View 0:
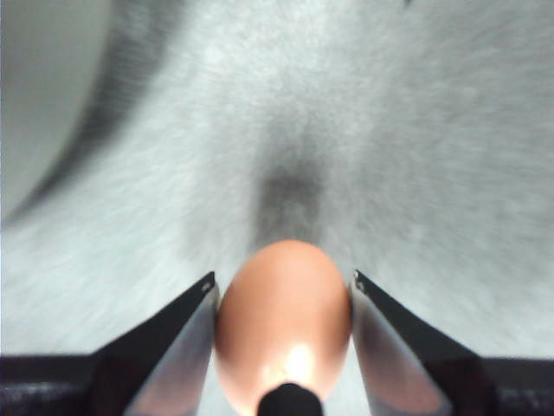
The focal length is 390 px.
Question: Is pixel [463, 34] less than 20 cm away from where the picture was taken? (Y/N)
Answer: Y

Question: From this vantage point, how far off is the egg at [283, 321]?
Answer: Seen from the camera, the egg at [283, 321] lies at a depth of 10.3 cm.

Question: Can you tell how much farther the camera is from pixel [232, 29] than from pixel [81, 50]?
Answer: How much farther pixel [232, 29] is than pixel [81, 50] from the camera: 2.4 cm.

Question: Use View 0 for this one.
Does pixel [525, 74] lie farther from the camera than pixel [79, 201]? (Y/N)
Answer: N

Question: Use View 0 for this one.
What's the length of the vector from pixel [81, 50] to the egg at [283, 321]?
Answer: Pixel [81, 50] and the egg at [283, 321] sit about 10.6 cm from each other.

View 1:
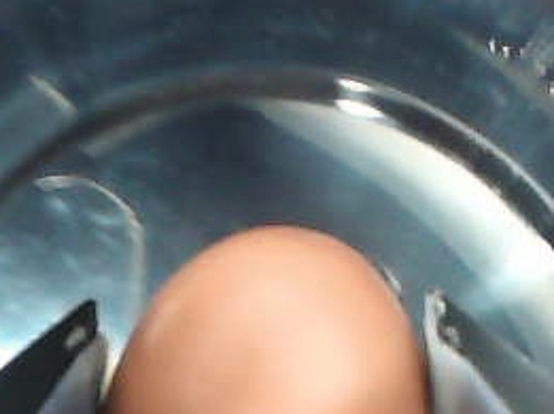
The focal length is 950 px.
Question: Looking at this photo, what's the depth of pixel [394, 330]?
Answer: The camera is separated from pixel [394, 330] by 12.3 cm.

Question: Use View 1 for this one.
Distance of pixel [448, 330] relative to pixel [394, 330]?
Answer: A string stretched from pixel [394, 330] to pixel [448, 330] would measure 0.7 cm.

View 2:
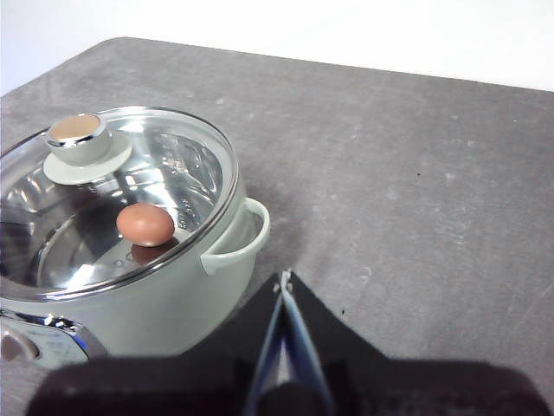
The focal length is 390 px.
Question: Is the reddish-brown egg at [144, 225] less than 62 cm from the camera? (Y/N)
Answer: Y

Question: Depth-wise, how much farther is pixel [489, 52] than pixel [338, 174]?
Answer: The camera's distance to pixel [489, 52] is greater than its distance to pixel [338, 174] by 11.6 cm.

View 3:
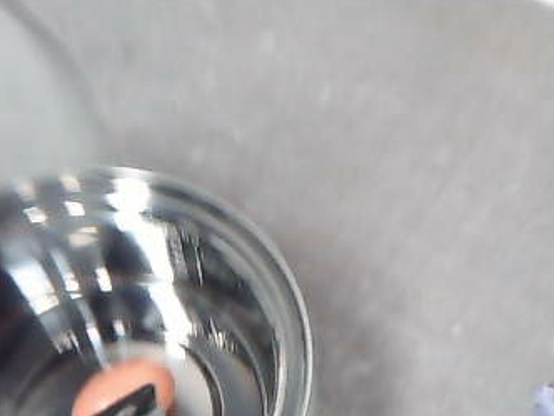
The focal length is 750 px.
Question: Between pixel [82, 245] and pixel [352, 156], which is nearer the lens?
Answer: Of pixel [82, 245] and pixel [352, 156], the one nearer the lens is pixel [82, 245].

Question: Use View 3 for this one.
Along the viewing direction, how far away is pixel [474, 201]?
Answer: From the lens, pixel [474, 201] is about 59.5 cm away.

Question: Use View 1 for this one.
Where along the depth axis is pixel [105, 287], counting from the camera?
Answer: The z-distance from the camera to pixel [105, 287] is 18.7 cm.

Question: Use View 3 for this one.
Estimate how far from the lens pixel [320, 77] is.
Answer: Pixel [320, 77] appears at a camera distance of 67.4 cm.

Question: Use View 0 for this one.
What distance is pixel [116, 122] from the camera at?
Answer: The picture puts pixel [116, 122] at a depth of 15.9 cm.

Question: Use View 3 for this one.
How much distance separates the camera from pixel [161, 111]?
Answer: Looking through the camera, pixel [161, 111] is about 65.4 cm away.

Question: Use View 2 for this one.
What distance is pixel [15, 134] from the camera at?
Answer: The range from the camera to pixel [15, 134] is 66.9 cm.

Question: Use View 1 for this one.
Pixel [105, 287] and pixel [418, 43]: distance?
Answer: The Euclidean distance from pixel [105, 287] to pixel [418, 43] measures 7.6 cm.

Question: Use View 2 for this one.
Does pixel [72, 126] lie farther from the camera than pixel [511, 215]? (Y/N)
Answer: N

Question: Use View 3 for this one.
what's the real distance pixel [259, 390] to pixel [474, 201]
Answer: distance from pixel [259, 390] to pixel [474, 201] is roughly 25.1 cm

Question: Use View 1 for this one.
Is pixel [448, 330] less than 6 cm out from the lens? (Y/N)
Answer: N

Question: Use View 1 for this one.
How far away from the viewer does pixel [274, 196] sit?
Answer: The depth at pixel [274, 196] is 18.5 cm.

